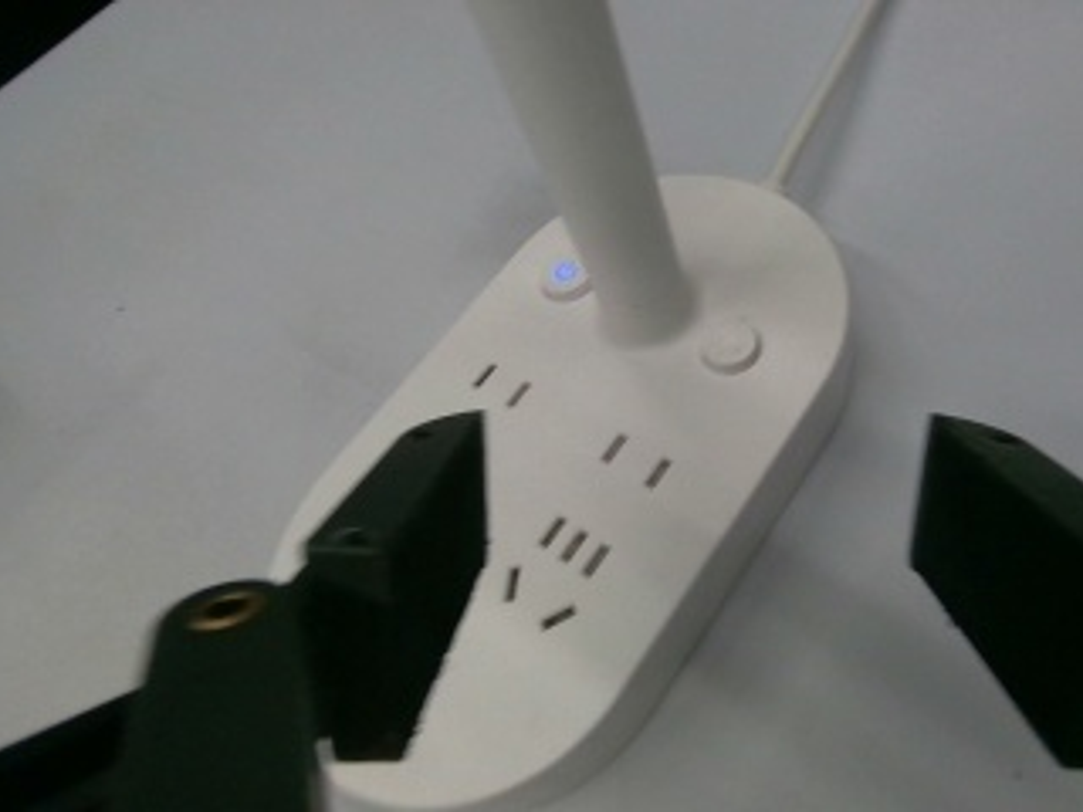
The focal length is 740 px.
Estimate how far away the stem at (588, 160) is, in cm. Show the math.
Actual size ≈ 2.1 cm
Edges: (545, 179), (645, 136)
Apparent size = √((645 − 545)² + (179 − 136)²) = 109 px
Depth = focal length × actual size / apparent size = 740 × 2.1 / 109 = 14.3 cm
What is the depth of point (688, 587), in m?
0.15
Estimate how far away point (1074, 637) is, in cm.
7.2
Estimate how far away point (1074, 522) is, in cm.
7.3
